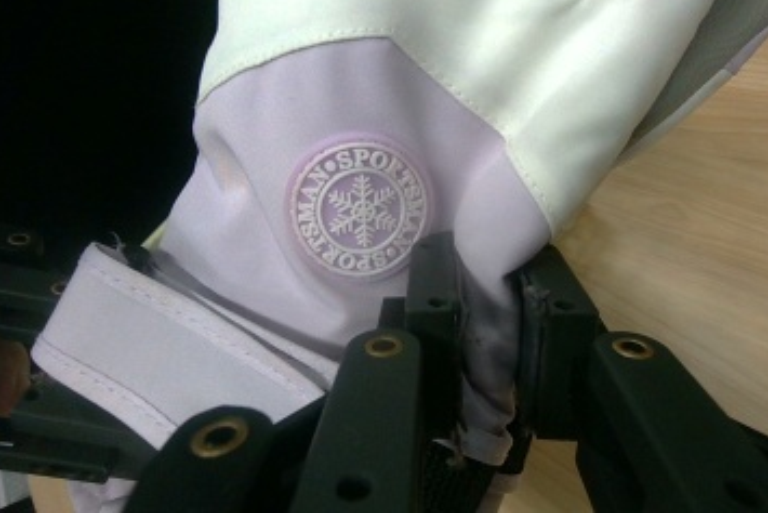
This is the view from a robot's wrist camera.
Input: Depth estimate for the snowflake badge near (x=360, y=211), please. No need to be exact. Reply in plain English.
Output: About 93 mm from the camera.
Input: the snowflake badge near (x=360, y=211) how wide
No need to be exact. Reply in plain English.
Output: I'd put it at 27 mm.
